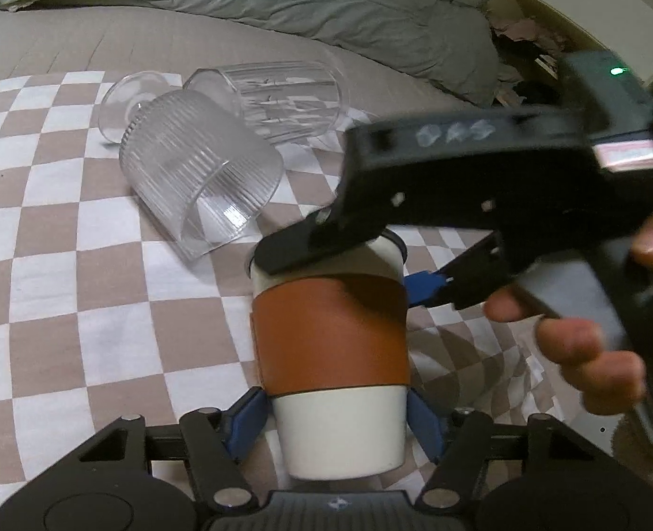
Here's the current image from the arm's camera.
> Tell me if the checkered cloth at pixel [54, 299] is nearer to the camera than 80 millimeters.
nope
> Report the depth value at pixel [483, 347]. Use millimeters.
278
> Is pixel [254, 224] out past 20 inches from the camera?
nope
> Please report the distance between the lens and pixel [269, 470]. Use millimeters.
145
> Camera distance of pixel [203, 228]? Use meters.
0.206
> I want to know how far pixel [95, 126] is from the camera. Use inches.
8.2
